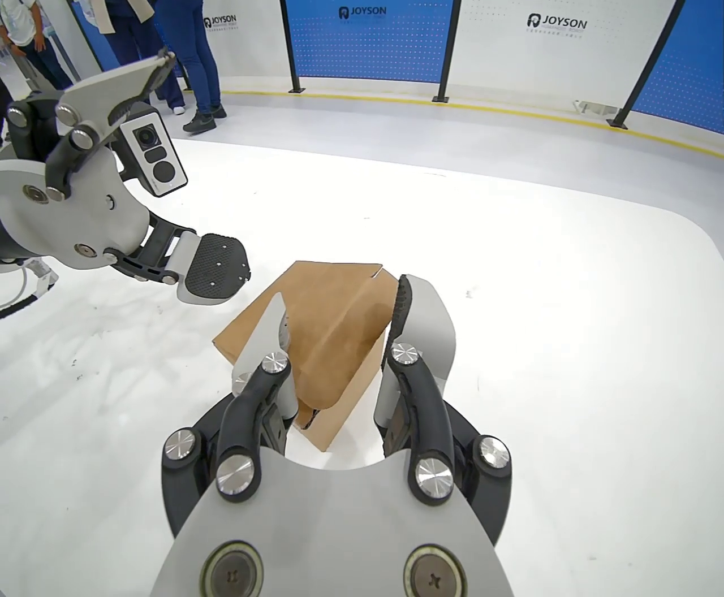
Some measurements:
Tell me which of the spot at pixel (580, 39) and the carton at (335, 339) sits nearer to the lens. carton at (335, 339)
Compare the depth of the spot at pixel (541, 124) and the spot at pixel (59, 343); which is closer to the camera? spot at pixel (59, 343)
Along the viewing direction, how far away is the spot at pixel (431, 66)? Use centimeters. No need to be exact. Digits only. 223
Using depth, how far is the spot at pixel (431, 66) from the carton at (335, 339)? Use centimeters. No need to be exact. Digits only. 300
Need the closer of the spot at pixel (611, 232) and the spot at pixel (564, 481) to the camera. spot at pixel (564, 481)
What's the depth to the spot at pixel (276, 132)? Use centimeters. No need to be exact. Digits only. 217
